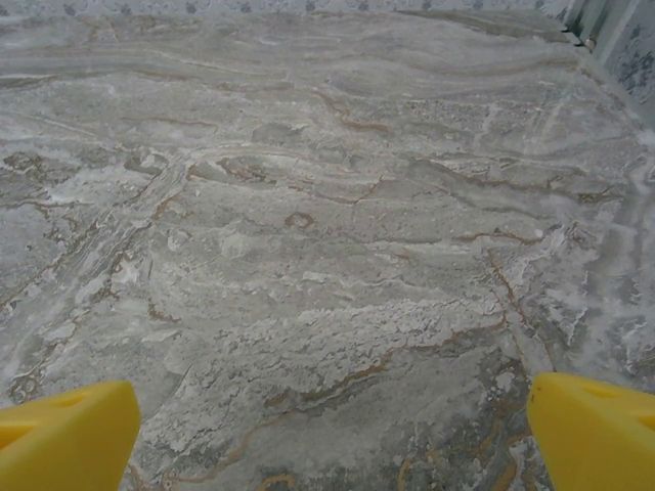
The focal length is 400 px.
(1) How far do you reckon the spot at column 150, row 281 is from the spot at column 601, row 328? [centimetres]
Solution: 20.4
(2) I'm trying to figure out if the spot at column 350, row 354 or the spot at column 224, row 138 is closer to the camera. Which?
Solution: spot at column 350, row 354
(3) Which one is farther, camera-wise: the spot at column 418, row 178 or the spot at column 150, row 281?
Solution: spot at column 418, row 178
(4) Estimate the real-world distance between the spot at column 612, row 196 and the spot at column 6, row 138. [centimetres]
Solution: 37.0
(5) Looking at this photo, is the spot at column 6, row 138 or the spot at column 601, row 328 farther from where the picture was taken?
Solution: spot at column 6, row 138
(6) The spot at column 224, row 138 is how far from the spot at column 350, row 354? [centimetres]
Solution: 16.2
